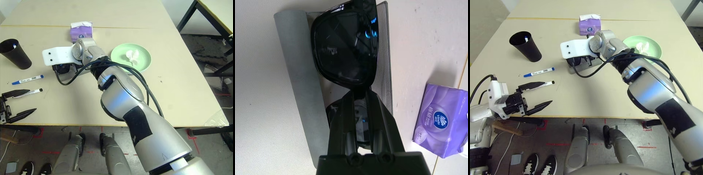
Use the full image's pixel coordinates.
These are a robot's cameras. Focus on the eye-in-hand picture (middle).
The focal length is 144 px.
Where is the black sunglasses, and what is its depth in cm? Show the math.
Position in the image: (344, 47)
Edges: (311, 44), (378, 44)
Size in the image = 378 - 311 = 67 px
Physical size ≈ 5.3 cm
Depth = focal length * physical size / size in the image = 144 * 5.3 / 67 = 11.4 cm
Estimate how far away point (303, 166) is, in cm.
17.1
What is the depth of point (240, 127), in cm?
13.1
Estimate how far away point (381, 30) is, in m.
0.13
